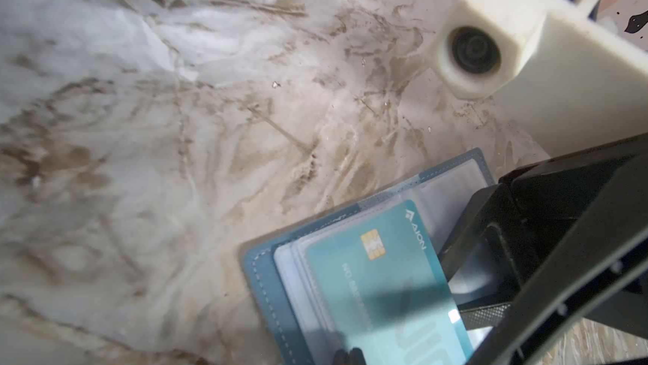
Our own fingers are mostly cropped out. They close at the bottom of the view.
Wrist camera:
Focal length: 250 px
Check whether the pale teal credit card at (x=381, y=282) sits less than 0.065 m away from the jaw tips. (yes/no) Yes
